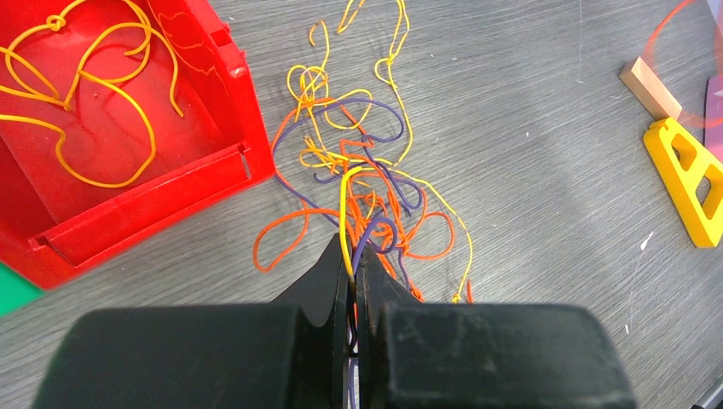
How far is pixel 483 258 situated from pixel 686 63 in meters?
0.38

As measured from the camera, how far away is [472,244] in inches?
11.11

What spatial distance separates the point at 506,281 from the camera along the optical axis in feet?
0.94

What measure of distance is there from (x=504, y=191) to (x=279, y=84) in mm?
193

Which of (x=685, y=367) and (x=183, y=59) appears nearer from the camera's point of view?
(x=183, y=59)

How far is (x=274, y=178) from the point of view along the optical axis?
0.780 ft

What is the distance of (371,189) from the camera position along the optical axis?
259 mm

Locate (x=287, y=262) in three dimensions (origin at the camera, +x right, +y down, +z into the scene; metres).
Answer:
(-0.046, 0.036, 0.232)

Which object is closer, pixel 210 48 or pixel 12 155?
pixel 210 48

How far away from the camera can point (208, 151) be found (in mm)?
224

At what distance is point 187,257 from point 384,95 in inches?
6.88

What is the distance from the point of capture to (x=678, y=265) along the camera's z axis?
1.188 feet

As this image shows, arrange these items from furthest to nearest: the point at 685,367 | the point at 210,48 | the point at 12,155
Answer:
the point at 685,367
the point at 12,155
the point at 210,48

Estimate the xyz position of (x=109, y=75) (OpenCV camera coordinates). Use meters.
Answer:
(-0.146, -0.075, 0.211)

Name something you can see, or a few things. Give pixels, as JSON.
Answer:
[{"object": "purple strand", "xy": [361, 242]}]

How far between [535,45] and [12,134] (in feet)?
1.29

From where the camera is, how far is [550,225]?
12.31 inches

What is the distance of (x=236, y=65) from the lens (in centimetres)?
16.1
